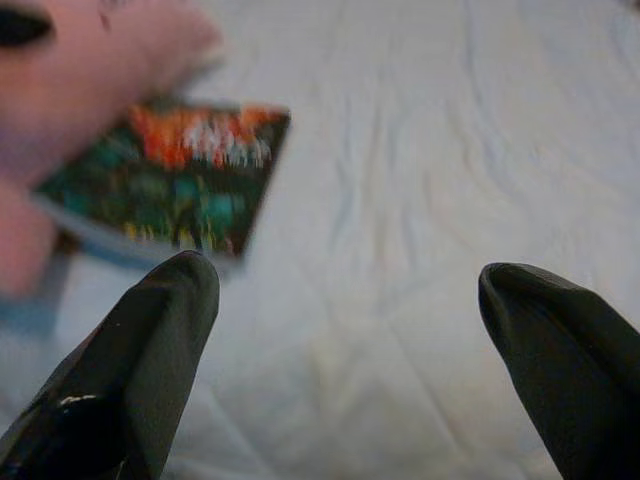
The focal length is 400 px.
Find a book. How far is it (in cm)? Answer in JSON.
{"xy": [170, 184], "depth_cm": 30.6}
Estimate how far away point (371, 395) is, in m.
0.24
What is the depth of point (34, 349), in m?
0.26
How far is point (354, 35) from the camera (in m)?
0.55
